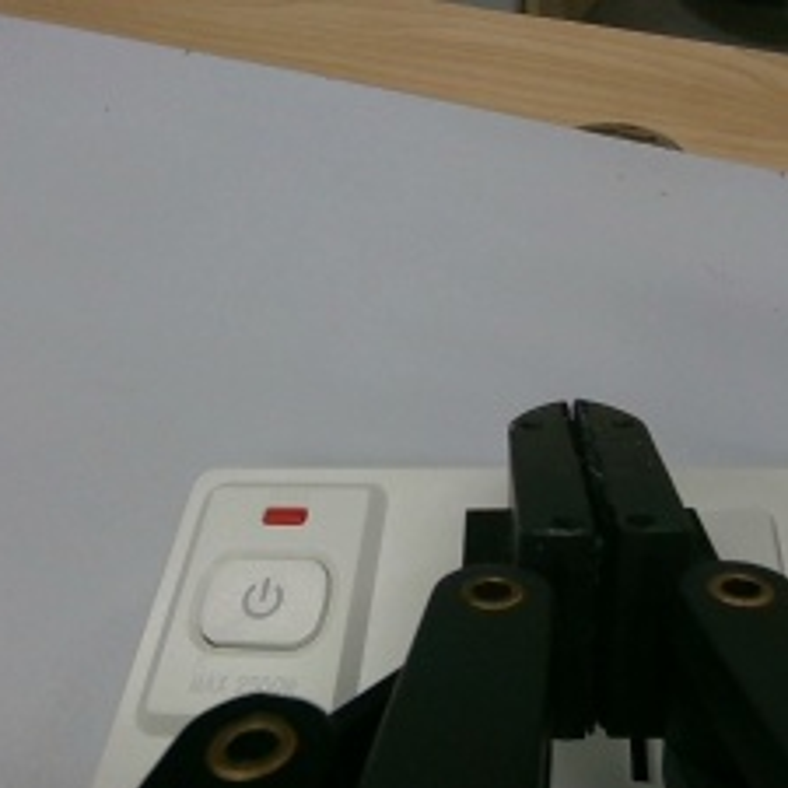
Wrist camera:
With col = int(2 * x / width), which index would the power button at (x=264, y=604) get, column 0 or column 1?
Column 0

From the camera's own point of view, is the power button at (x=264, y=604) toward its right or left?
Left

